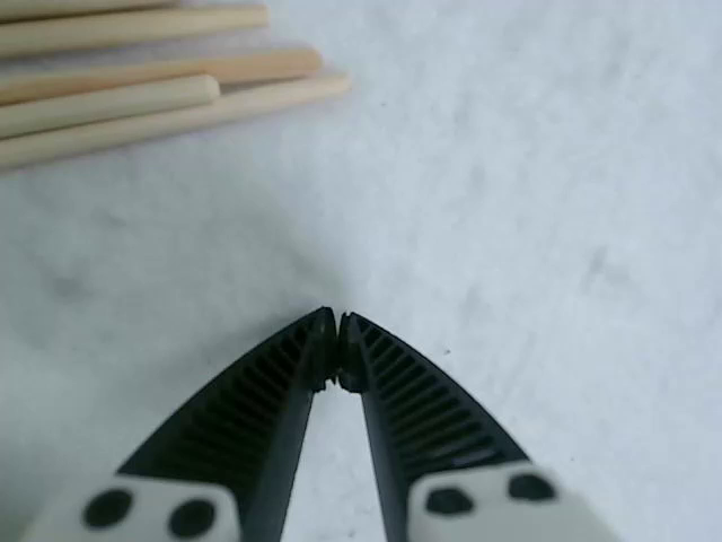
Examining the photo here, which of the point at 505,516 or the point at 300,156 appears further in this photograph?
the point at 300,156

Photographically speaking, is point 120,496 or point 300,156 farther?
point 300,156

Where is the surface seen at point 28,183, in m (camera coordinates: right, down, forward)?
(-0.083, -0.021, 0.123)

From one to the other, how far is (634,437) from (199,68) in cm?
19.5

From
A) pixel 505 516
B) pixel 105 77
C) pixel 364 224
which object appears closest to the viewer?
pixel 505 516

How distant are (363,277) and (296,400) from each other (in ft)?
0.18

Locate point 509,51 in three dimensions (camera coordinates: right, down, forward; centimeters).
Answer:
(4.2, -6.7, 15.6)

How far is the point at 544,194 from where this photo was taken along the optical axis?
0.17 meters

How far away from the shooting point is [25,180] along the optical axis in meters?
0.12

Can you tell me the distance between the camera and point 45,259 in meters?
0.13

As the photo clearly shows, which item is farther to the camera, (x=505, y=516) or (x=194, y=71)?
(x=194, y=71)

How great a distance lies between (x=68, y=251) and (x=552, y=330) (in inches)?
5.85

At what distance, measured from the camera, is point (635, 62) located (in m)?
0.17

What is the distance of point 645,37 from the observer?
17.1 cm

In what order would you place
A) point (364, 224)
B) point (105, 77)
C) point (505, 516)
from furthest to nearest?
point (364, 224)
point (105, 77)
point (505, 516)

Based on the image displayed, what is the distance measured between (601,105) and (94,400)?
17.7 centimetres

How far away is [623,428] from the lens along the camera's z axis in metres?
0.19

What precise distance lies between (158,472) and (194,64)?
9.3cm

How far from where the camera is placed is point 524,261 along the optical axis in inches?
6.65

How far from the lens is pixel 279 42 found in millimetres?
135

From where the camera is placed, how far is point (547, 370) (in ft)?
0.58

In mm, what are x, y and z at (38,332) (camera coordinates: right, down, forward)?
(-84, 15, 128)

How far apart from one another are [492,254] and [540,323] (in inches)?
1.24
